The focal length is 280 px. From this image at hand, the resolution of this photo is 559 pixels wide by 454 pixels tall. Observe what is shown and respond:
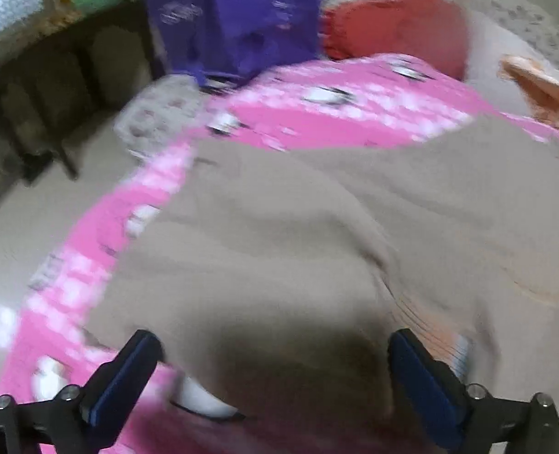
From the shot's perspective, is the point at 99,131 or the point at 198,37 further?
the point at 99,131

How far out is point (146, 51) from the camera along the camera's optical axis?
130.9cm

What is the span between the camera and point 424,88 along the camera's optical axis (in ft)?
0.777

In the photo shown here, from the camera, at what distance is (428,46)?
1.750 feet

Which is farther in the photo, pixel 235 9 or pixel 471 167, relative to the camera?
pixel 235 9

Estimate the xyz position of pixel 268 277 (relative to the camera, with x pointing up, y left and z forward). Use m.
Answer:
(-0.021, 0.005, 0.115)

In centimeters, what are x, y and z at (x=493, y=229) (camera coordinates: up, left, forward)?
(0.2, -14.9, 15.5)

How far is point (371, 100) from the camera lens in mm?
243

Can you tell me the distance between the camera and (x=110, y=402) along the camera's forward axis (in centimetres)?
5.9

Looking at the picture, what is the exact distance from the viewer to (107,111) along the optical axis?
5.810 ft

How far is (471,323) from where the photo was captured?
4.62 inches

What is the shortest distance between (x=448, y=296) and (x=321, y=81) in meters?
0.258

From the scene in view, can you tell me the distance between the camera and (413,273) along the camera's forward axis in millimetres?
146

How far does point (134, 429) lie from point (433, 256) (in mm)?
192

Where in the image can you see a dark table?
[35,89]

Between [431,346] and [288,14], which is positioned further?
[288,14]

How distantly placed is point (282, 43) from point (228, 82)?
0.401 ft

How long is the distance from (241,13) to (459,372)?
518 millimetres
